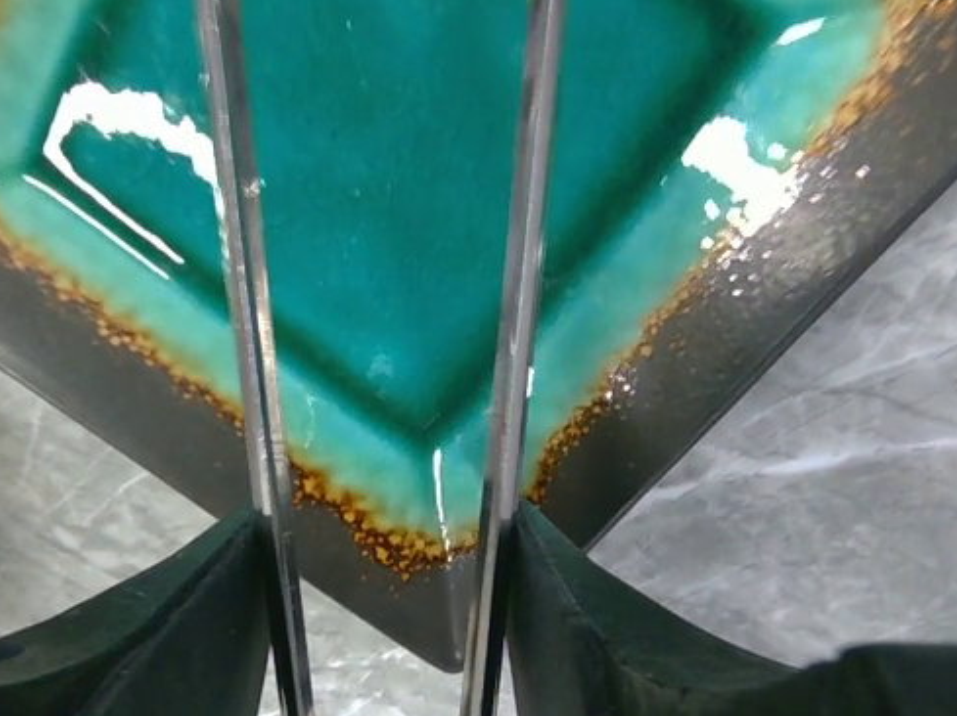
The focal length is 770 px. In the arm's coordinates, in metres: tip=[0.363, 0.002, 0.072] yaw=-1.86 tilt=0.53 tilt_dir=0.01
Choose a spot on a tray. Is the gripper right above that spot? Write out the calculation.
Tray: pixel (364, 149)
Going straight down, the gripper lands at: (429, 423)
Error right in the image: about -0.015 m
Error up in the image: about 0.065 m
Image right, in the arm's axes = (cos(yaw), sin(yaw)) = (cos(-1.86), sin(-1.86)) = (-0.285, -0.958)
Image up, in the arm's axes = (-sin(yaw), cos(yaw)) = (0.958, -0.285)
Move = error right * image right + error up * image up = -0.015 * (-0.285, -0.958) + 0.065 * (0.958, -0.285) = (0.067, -0.004) m
Target = tip + move = (0.363, 0.002) + (0.067, -0.004) = (0.430, -0.002) m
Distance to move = sqrt(0.067^2 + (-0.004)^2) = 0.067 m
Lined up (within 0.02 m)? 0.067 >= 0.02, so no
